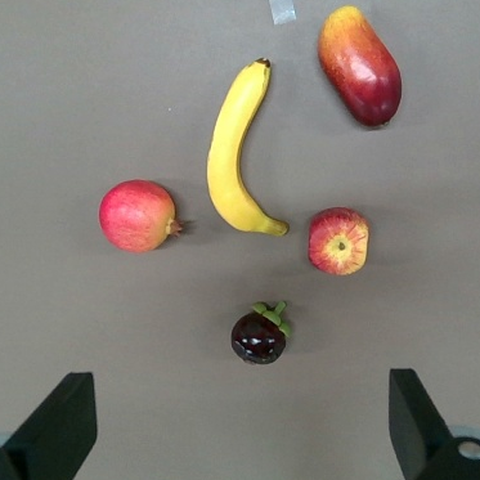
<question>Horizontally in the camera view, the space between the apple and the red-orange round fruit seen at column 135, row 216 lies on which side of the red-orange round fruit seen at column 135, row 216, left or right?</question>
<answer>right</answer>
<question>If the camera had to dodge the apple, which way should it dodge, right or left?</question>
<answer>left</answer>
<question>To check whether a tray fits between them, you run a ruler from the oblong red-and-yellow fruit seen at column 360, row 66 toward the curved yellow banana. Which way in the picture does it point, left or right?</question>
<answer>left</answer>
<question>Sweeping a vertical line from the image's left edge toward its right, would it reach the oblong red-and-yellow fruit seen at column 360, row 66 before the red-orange round fruit seen at column 135, row 216?</question>
<answer>no</answer>
